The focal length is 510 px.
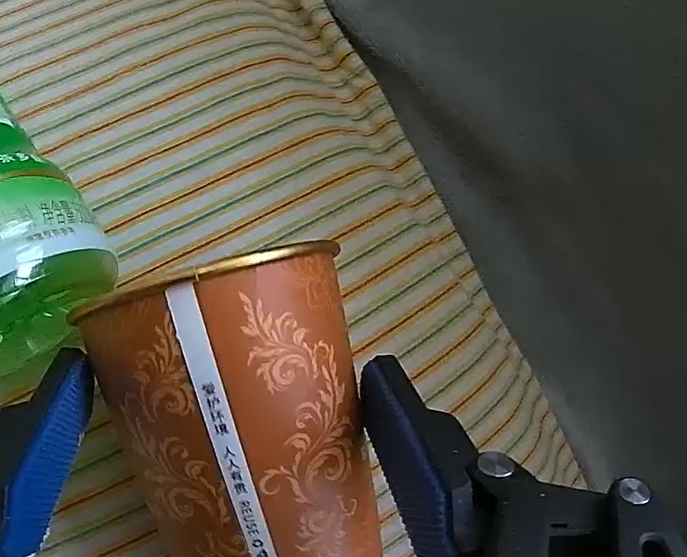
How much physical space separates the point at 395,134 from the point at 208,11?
0.317 feet

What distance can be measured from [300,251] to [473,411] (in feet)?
0.391

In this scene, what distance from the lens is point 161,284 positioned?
0.293 ft

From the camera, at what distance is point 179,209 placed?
0.166 metres

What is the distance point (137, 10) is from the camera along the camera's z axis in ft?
0.591

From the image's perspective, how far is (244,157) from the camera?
0.595 ft

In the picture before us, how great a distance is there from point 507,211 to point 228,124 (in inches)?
4.83

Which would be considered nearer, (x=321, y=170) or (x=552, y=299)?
(x=321, y=170)

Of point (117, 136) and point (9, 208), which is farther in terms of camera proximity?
point (117, 136)

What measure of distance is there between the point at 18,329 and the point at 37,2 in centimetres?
15.0

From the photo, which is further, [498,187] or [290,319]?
[498,187]

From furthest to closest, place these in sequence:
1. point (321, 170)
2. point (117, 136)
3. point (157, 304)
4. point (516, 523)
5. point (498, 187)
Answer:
point (498, 187)
point (321, 170)
point (117, 136)
point (157, 304)
point (516, 523)

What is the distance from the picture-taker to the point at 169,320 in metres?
0.090

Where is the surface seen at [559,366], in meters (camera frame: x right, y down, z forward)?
(0.099, 0.040, 0.216)

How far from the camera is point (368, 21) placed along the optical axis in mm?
218

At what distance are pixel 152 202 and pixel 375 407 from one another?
10.3 centimetres

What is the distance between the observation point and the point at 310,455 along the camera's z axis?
99mm

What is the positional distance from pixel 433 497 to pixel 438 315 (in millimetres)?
118

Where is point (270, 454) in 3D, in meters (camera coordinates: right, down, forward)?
(-0.013, 0.034, 0.095)

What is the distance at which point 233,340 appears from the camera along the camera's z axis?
9.2cm

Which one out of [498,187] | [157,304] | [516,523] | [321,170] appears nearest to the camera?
[516,523]

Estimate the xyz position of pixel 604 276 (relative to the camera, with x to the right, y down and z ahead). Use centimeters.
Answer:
(11.1, 0.1, 19.9)

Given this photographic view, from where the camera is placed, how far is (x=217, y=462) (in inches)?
3.67
